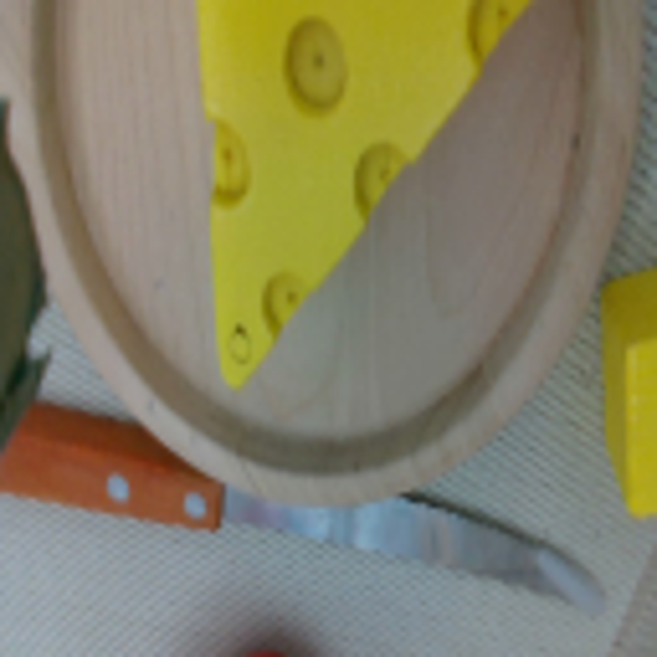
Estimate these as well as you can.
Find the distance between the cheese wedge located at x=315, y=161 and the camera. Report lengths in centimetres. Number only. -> 9.7
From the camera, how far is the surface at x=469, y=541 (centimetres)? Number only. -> 16.2
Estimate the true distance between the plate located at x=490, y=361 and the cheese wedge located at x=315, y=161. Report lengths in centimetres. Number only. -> 6.1
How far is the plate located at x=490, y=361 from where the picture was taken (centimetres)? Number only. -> 13.9
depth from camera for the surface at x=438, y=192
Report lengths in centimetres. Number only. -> 13.0
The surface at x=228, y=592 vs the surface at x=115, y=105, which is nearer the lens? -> surface at x=115, y=105
